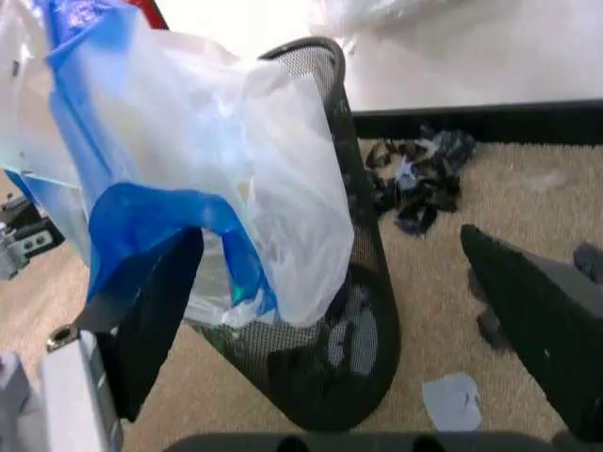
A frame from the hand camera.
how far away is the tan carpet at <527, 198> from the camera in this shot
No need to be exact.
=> 41 cm.
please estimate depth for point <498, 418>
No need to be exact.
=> 30 cm.
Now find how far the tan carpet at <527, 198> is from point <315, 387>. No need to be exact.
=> 34 cm.
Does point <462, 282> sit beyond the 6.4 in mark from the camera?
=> Yep.
